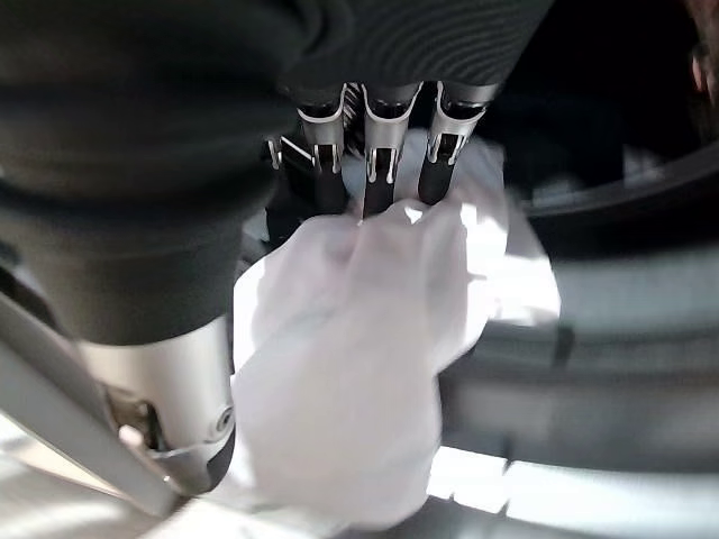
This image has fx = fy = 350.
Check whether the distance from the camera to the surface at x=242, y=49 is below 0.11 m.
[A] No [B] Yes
B
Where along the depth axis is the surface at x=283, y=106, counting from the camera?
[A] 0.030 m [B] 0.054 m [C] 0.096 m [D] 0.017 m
B
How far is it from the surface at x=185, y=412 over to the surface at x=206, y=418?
0.005 m
